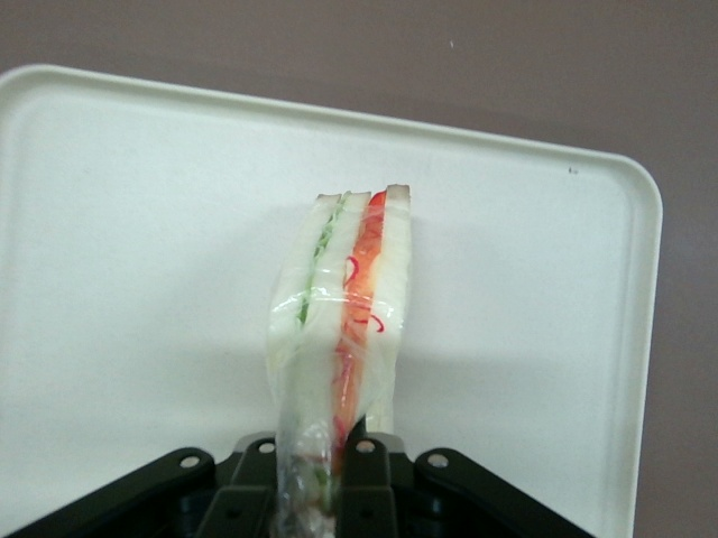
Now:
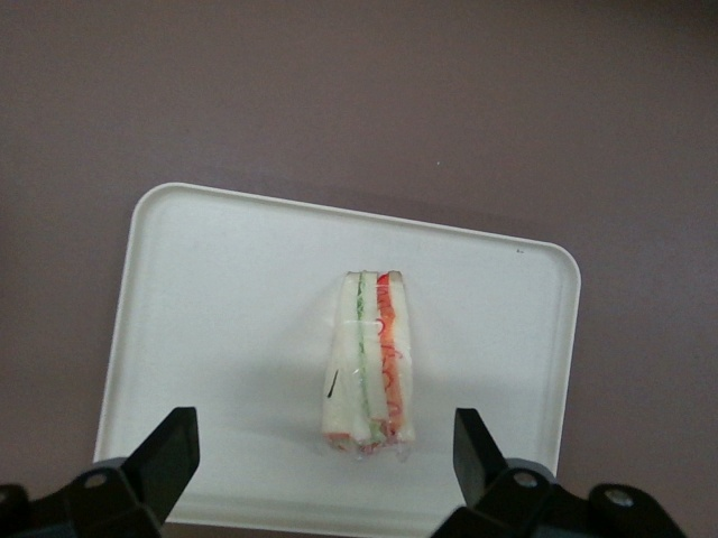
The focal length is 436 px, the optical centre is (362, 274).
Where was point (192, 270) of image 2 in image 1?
[81, 206]
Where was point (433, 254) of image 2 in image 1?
[449, 176]
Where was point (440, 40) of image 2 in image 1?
out of view
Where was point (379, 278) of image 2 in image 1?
[371, 199]
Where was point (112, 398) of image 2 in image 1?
out of view
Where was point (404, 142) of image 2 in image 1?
[401, 10]
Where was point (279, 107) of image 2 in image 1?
out of view
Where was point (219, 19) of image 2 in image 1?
out of view
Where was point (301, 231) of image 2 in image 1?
[249, 143]
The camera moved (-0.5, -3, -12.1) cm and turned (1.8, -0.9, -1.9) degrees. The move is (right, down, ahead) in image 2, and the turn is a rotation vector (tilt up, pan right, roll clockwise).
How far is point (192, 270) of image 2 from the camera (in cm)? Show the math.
Same point in image 1: (81, 206)
Lens distortion: small
Corrected for the turn = (81, 206) rotated by (-1.8, 0.9, 1.9) degrees = (94, 212)
Disparity in x = 94 − 192 = -98 px
Pixels from centre = 94 − 362 = -268 px
Depth = (focal length × move right − pixels from centre × move ahead) / disparity = (436 × (-0.5) − (-268) × (-12.1)) / (-98) = (-218 − 3242.8) / (-98) = -3460.8 / (-98) = 35.3 cm
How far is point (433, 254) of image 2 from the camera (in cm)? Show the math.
Same point in image 1: (449, 176)
Lens distortion: small
Corrected for the turn = (449, 176) rotated by (-1.8, 0.9, 1.9) degrees = (459, 193)
Disparity in y = 193 − 254 = -61 px
Pixels from centre = 193 − 274 = -81 px
Depth = (focal length × move down − pixels from centre × move ahead) / disparity = (436 × (-3) − (-81) × (-12.1)) / (-61) = (-1308 − 980.1) / (-61) = -2288.1 / (-61) = 37.5 cm
